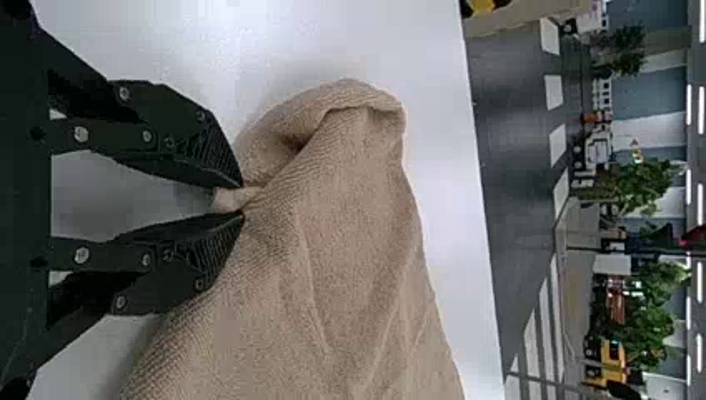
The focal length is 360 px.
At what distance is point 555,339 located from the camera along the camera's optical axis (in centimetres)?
564.4

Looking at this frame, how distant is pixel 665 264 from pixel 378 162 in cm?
1429.8

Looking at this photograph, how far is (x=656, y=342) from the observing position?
824.2cm

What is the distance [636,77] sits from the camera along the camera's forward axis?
37.021 feet

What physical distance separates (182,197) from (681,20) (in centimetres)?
1426.8

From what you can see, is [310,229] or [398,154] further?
[398,154]

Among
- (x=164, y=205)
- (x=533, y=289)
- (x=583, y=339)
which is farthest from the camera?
(x=583, y=339)

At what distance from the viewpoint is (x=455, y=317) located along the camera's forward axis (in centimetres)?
44.4

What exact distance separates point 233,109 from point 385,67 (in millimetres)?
176

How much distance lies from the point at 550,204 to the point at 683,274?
27.225 feet

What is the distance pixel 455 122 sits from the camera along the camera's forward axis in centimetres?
45.8

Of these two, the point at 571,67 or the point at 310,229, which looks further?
the point at 571,67

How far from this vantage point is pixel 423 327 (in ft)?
1.219

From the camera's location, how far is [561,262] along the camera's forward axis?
6.246 meters

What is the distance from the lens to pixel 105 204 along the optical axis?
155mm

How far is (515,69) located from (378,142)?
460.1 centimetres

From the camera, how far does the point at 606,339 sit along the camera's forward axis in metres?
8.434

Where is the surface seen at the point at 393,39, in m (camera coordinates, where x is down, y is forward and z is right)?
(-0.154, 0.347, 0.039)

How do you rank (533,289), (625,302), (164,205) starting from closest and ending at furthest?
1. (164,205)
2. (533,289)
3. (625,302)

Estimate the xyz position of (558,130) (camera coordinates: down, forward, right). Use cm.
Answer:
(-125.7, 664.4, 381.0)

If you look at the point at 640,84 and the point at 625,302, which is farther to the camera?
the point at 640,84

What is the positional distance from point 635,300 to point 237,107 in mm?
12543

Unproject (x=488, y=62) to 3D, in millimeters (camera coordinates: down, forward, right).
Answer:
(-1290, 3401, 1284)
